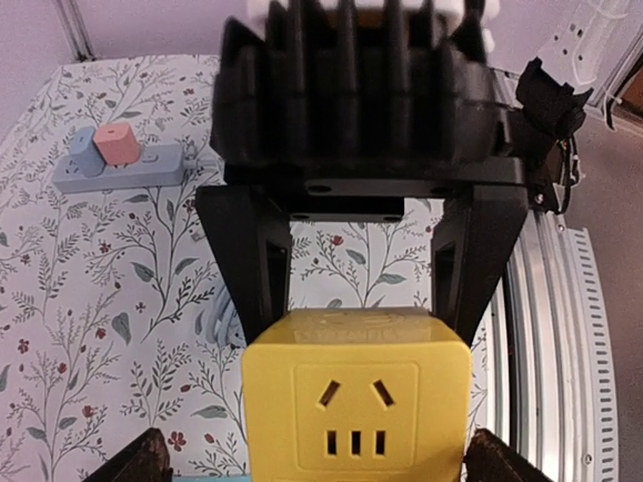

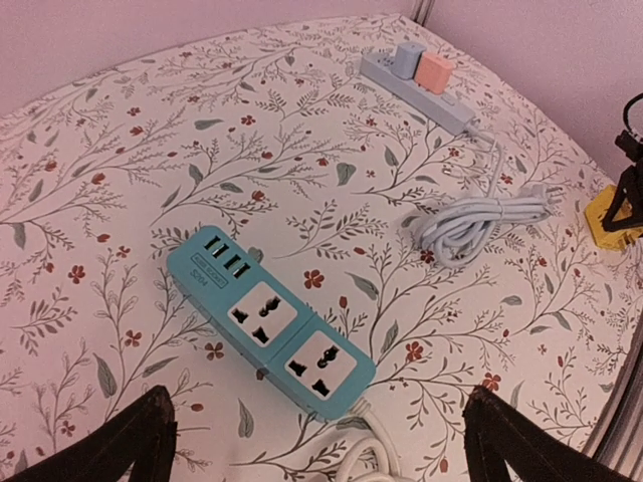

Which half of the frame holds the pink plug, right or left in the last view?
right
